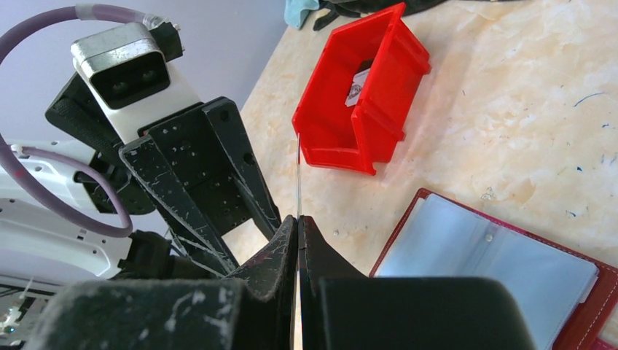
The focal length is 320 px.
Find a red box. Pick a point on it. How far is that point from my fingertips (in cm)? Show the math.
Where the fingertips would meet: pixel (300, 220), depth ≈ 14.9 cm
Red box: pixel (342, 127), depth ≈ 43.2 cm
Ahead = object depth − fingertip depth = 43.2 − 14.9 = 28.3 cm
Right of the fingertips ≈ 4.9 cm
Down from the fingertips ≈ -8.8 cm
Straight-line distance = √(ahead² + right² + down²) = √(28.3² + 4.9² + (-8.8)²) = 30.0 cm
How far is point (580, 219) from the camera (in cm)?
21.1
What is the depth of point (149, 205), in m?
0.327
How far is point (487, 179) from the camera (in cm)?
26.8
